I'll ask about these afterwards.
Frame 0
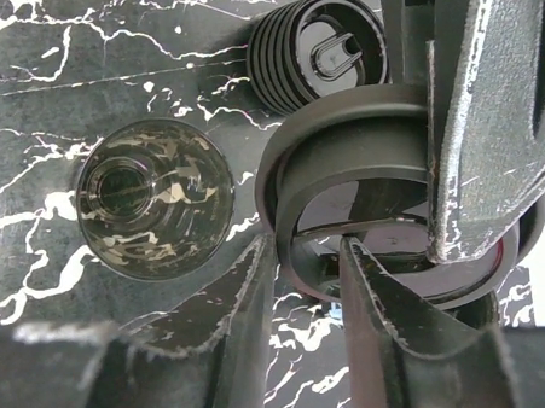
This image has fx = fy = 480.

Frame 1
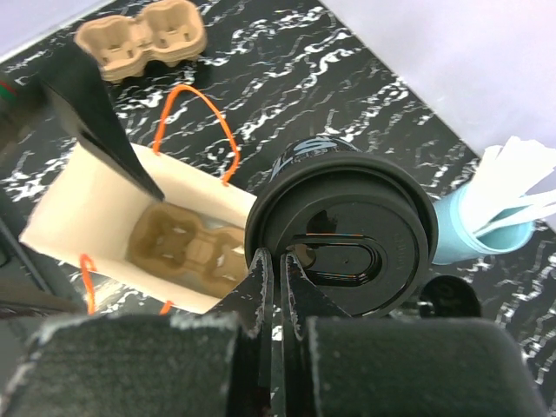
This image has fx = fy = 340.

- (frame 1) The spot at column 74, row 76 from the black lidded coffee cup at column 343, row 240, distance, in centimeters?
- About 13.6 cm
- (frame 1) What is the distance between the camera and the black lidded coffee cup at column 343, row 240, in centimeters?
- About 14.1 cm
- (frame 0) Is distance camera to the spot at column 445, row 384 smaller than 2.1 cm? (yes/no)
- No
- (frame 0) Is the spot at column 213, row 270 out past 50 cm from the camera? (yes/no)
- No
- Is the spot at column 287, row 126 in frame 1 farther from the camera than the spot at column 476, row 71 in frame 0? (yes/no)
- Yes
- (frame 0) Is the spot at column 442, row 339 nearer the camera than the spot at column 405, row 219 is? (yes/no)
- Yes
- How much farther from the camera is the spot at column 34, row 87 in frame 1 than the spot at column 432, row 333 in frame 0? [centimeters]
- 6.9 cm
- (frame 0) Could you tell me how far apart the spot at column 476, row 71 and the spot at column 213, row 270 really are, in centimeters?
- About 31.6 cm
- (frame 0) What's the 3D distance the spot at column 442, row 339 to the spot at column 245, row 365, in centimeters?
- About 3.5 cm
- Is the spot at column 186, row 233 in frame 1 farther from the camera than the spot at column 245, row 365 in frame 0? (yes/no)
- Yes
